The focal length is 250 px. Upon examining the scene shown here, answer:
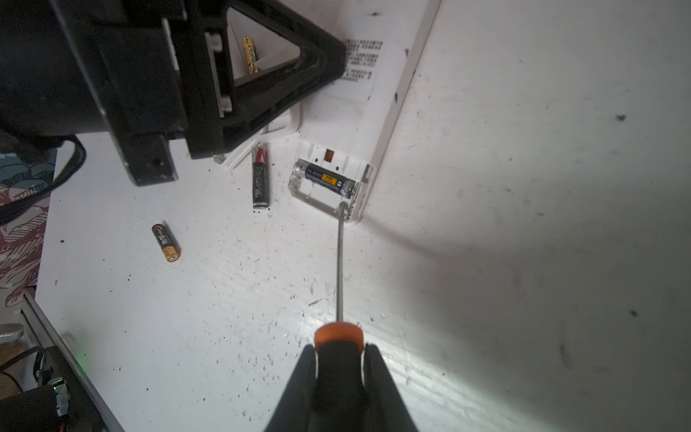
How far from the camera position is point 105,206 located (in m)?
0.324

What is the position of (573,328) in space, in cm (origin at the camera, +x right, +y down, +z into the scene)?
(8.9, 4.1, 10.0)

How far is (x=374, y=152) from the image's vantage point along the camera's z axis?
12.9 centimetres

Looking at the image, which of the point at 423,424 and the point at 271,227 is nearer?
the point at 423,424

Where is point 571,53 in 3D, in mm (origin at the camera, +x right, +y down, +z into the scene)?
(93, -63, 104)

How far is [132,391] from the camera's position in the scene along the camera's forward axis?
0.856 feet

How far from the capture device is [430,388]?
0.124m

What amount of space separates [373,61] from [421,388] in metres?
0.157

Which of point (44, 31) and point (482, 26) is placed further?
point (482, 26)

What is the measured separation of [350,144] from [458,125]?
5.4 cm

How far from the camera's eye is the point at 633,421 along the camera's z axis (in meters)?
0.091

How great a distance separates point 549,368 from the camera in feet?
0.336

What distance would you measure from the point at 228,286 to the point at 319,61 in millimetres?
166

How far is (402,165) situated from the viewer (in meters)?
0.136

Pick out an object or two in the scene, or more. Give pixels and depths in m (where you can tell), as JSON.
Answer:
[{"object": "black battery", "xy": [260, 178], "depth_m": 0.178}, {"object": "table", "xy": [525, 188], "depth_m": 0.109}, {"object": "screwdriver", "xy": [339, 265]}, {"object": "gold-ended battery", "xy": [166, 242], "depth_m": 0.232}, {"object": "white plastic remote", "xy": [356, 123], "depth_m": 0.131}]

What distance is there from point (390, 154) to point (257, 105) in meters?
0.072

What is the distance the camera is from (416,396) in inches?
4.98

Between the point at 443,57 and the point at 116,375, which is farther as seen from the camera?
the point at 116,375
